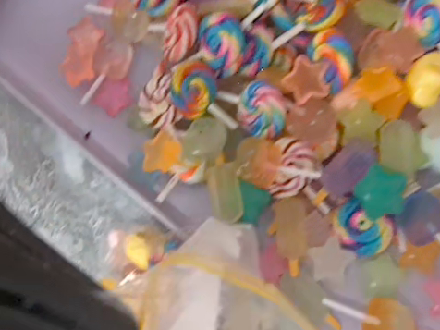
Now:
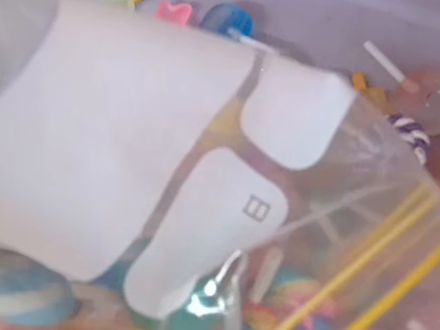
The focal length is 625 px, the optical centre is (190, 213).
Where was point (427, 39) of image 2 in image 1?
out of view
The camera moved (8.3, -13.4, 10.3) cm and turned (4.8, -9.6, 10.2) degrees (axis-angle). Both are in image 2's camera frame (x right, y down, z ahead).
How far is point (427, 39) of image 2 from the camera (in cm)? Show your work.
In image 1: out of view, so can't triangulate
Depth ≈ 22.7 cm
